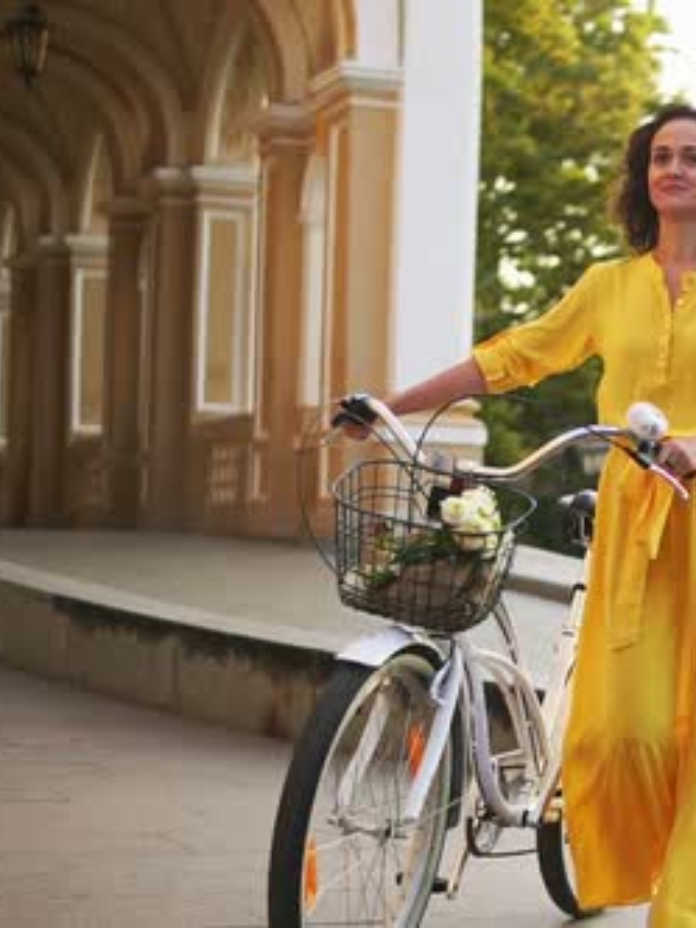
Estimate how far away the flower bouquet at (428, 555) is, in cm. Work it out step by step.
Edge pixels: (356, 574), (506, 574)
Actual size: about 29.7 cm
Apparent size = 506 - 356 = 150 px
Focal length: about 2390 px
Distance = focal length * actual size / apparent size = 2390 * 29.7 / 150 = 473.2 cm
